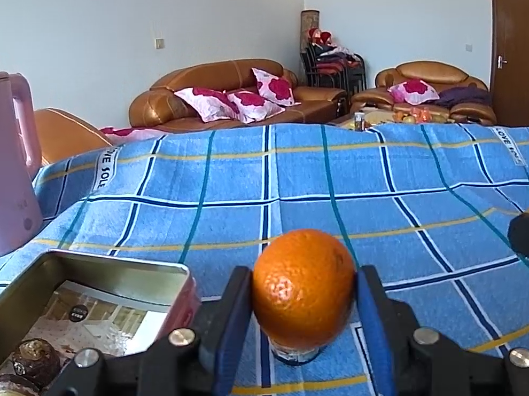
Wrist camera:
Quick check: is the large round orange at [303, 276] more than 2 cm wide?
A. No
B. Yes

B

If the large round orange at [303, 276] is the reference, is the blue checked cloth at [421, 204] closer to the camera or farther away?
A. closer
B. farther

B

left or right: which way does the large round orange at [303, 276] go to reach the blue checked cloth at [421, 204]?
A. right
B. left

A

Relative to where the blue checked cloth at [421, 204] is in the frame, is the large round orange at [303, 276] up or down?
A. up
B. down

B

